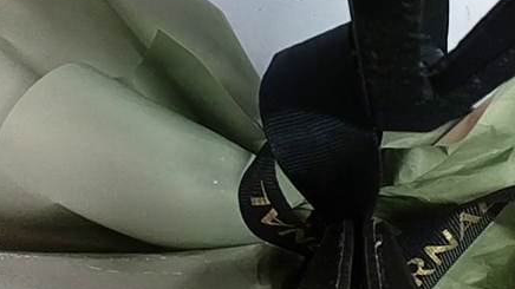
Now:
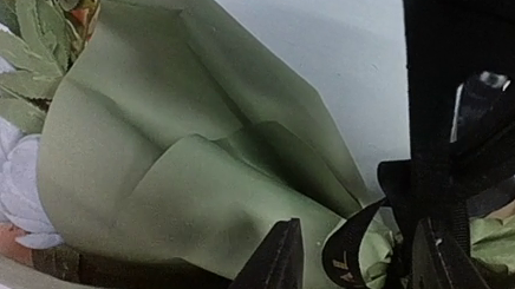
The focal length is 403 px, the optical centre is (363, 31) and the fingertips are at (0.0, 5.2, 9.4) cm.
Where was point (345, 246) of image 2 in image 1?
[261, 176]
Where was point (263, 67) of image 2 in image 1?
out of view
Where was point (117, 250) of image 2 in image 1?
[3, 202]
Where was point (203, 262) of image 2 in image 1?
[82, 208]
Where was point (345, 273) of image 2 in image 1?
[267, 210]
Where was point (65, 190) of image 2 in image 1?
out of view
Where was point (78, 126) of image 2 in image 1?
out of view
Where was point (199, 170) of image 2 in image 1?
[80, 99]
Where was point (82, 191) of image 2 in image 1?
out of view
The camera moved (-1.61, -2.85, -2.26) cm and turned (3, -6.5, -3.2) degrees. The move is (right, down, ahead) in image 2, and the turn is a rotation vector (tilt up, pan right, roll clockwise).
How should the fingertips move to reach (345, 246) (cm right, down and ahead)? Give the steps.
Match in image 1: (261, 176)
Lens distortion: too large to triangulate
Depth by eye ≈ 12.3 cm
Right of the camera ≈ -0.6 cm
Down from the camera ≈ 7.3 cm
From the fingertips = (right, down, depth) − fingertips = (-0.6, 7.3, 12.3) − (0.0, 5.2, 9.4) = (-0.6, 2.1, 2.9) cm
Between the fingers? no
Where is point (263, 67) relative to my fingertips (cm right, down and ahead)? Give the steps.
Match in image 1: out of view, so can't triangulate
Depth by eye ≈ 17.0 cm
Right of the camera = (x − centre x) × depth / focal length = (263 − 363) × 17.0 / 403 = -4.2 cm
Down from the camera = (y − centre y) × depth / focal length = (67 − 31) × 17.0 / 403 = 1.5 cm
From the fingertips = (right, down, depth) − fingertips = (-4.2, 1.5, 17.0) − (0.0, 5.2, 9.4) = (-4.2, -3.7, 7.6) cm
Between the fingers? no
